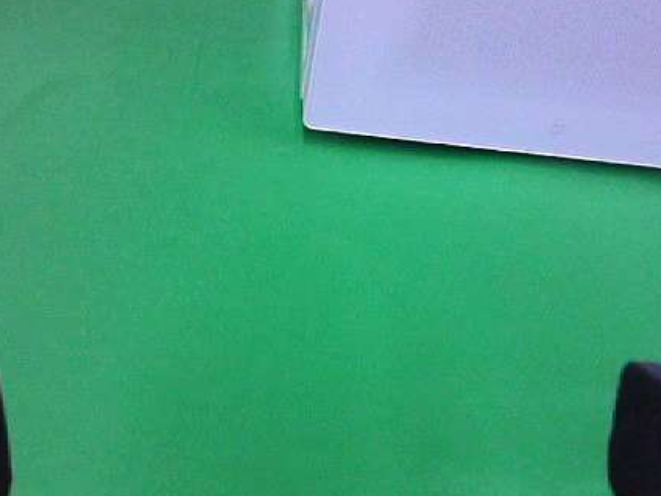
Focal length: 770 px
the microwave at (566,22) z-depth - 321 millimetres
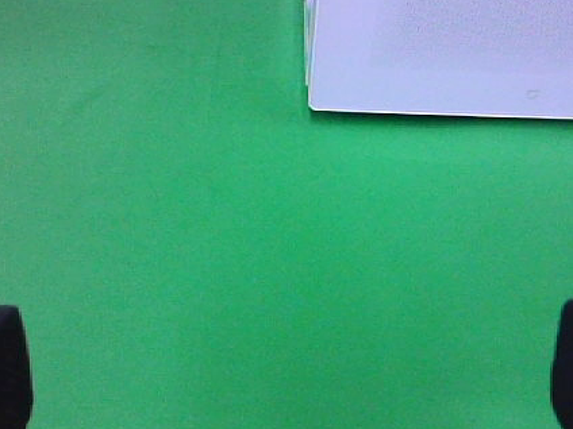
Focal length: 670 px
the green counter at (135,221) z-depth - 451 millimetres
